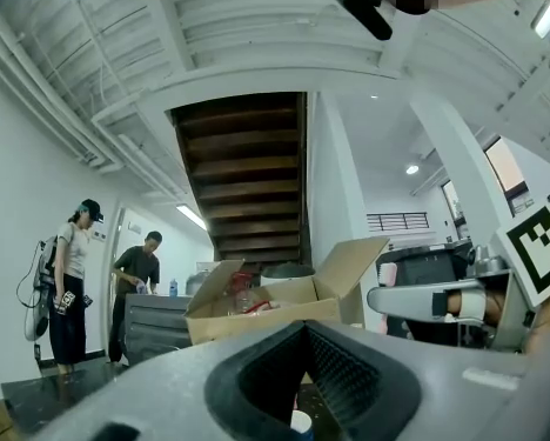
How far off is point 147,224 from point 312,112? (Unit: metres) 2.976 metres
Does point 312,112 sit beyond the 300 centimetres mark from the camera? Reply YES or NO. NO
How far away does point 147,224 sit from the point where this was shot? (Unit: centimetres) 273.7 centimetres
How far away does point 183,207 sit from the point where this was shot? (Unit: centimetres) 300.4 centimetres
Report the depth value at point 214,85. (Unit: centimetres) 124.8 centimetres
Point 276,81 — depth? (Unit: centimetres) 123.8 centimetres
